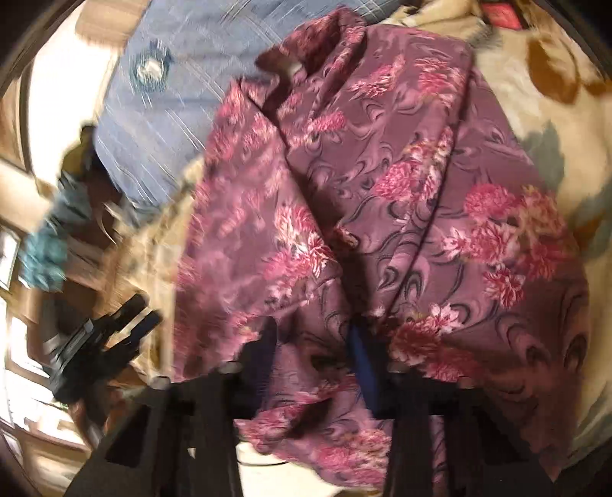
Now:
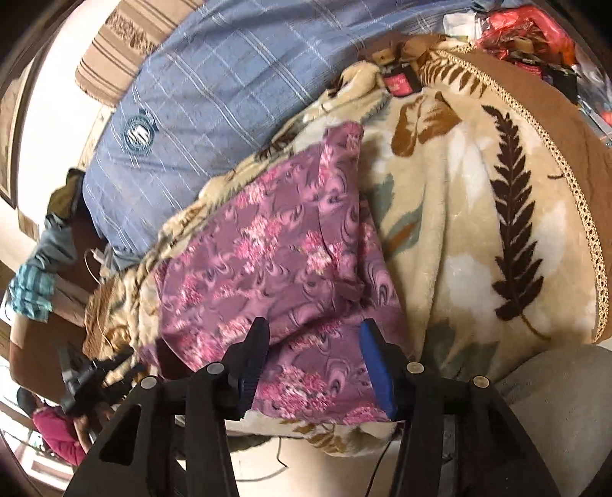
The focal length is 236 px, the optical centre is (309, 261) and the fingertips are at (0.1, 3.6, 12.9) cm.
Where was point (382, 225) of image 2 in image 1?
[558, 201]
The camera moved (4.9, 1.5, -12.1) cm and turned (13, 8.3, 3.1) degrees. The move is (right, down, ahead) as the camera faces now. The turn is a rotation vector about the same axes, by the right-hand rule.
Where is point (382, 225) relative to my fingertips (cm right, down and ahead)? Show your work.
In image 1: (558, 201)
Lens distortion: too large to triangulate
Estimated depth: about 21.1 cm
Right of the camera: about 6.9 cm
Down from the camera: about -3.4 cm
Offset = (right, down, depth) - fingertips = (6.9, -3.4, 21.1) - (0.1, 3.6, 12.9) = (6.8, -7.0, 8.2) cm
Between the fingers? no
